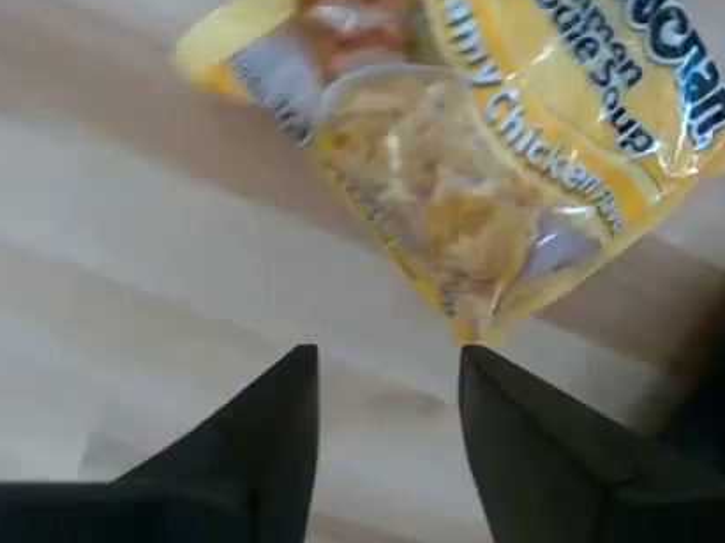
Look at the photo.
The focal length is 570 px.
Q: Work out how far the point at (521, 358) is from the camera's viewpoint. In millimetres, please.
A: 217mm
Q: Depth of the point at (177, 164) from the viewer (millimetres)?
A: 184mm
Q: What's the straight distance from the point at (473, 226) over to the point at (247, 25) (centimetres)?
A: 8.2cm
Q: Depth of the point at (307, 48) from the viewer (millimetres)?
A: 149mm
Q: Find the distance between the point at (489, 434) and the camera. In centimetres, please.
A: 9.0cm
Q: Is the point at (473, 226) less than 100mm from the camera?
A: No
